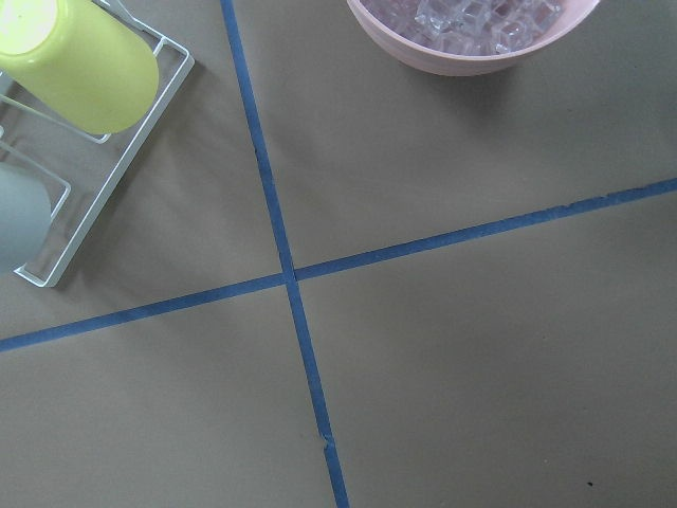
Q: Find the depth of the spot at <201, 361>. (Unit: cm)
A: Depth: 39.6 centimeters.
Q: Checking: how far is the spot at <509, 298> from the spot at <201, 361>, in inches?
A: I get 9.9 inches.
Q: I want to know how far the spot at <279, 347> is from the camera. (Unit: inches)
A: I'd say 15.6 inches.
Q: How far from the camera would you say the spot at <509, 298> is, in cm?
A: Estimated at 39.5 centimeters.
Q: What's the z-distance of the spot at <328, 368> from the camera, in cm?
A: It's roughly 39.4 centimeters from the lens.
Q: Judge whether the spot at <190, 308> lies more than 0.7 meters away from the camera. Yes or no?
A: No
